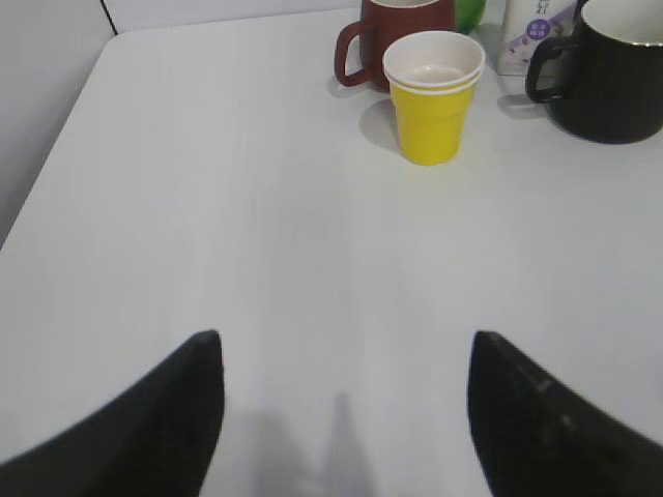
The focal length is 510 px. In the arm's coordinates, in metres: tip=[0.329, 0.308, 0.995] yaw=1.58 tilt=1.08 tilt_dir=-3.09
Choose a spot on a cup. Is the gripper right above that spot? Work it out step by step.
Cup: at (604, 97)
Where the gripper would land: below the image
Gap right in the image ~ 0.188 m
Gap up in the image ~ 0.277 m
Image right, in the arm's axes = (cos(yaw), sin(yaw)) = (cos(1.58), sin(1.58)) = (-0.009, 1.000)
Image up, in the arm's axes = (-sin(yaw), cos(yaw)) = (-1.000, -0.009)
Move = gap right * image right + gap up * image up = 0.188 * (-0.009, 1.000) + 0.277 * (-1.000, -0.009) = (-0.279, 0.186) m
Target = tip + move = (0.329, 0.308) + (-0.279, 0.186) = (0.050, 0.494) m
Distance to move = sqrt((-0.279)**2 + 0.186**2) = 0.335 m
Lined up (within 0.02 m)? 0.335 >= 0.02, so no
